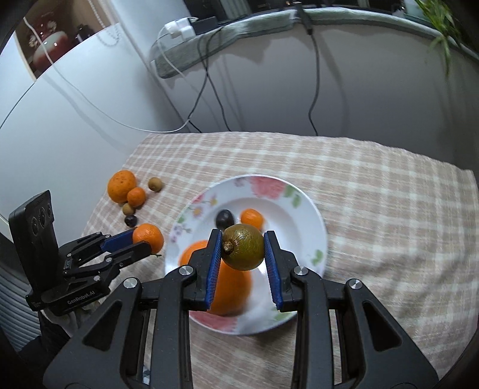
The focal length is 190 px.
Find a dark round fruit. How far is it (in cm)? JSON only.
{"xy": [225, 219], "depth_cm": 21.4}
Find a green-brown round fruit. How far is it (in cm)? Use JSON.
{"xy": [242, 245], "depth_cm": 10.8}
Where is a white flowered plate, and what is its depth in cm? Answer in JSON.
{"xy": [290, 212], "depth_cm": 19.3}
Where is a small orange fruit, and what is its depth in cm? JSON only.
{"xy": [148, 232], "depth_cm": 17.4}
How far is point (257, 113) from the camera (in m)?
0.472
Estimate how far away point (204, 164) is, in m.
0.323
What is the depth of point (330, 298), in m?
0.063
